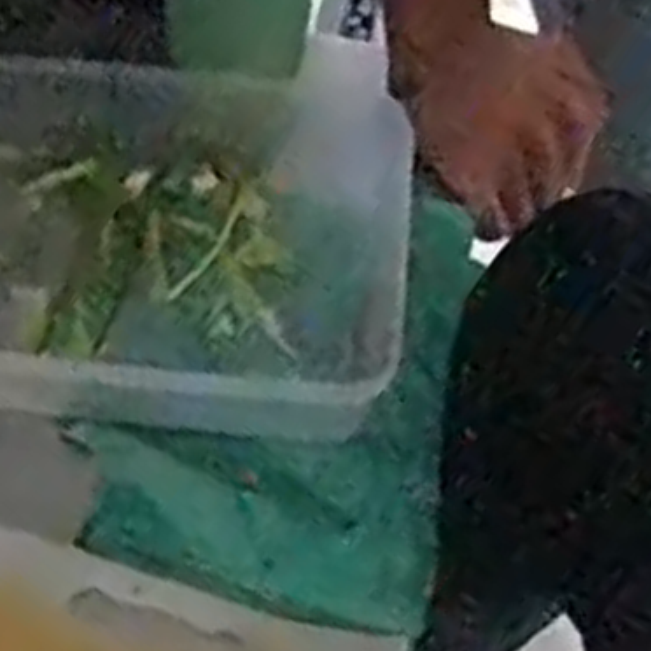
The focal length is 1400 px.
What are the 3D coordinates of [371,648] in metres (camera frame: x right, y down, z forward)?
(0.020, 0.141, 0.609)

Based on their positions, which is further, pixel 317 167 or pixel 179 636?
pixel 317 167

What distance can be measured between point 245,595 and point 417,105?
270 millimetres

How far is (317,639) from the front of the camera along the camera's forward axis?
1.996ft

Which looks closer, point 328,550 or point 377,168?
point 328,550

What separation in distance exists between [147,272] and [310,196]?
90mm

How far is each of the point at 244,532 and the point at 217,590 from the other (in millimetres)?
30

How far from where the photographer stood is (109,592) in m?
0.61

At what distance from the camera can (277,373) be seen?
2.226 ft

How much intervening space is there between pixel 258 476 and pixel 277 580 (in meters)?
0.05

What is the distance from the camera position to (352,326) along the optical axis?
26.91 inches

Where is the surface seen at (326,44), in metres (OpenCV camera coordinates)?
(0.000, -0.140, 0.709)

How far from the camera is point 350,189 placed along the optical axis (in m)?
0.70

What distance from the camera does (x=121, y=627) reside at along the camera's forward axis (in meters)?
0.61

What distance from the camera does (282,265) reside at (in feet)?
2.28

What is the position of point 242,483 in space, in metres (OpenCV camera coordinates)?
(-0.038, 0.073, 0.645)

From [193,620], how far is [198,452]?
0.08m

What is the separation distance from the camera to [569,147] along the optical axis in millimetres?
750

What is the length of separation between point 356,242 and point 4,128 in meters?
0.19

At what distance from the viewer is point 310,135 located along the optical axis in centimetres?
70.6

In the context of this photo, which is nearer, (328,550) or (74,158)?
(328,550)
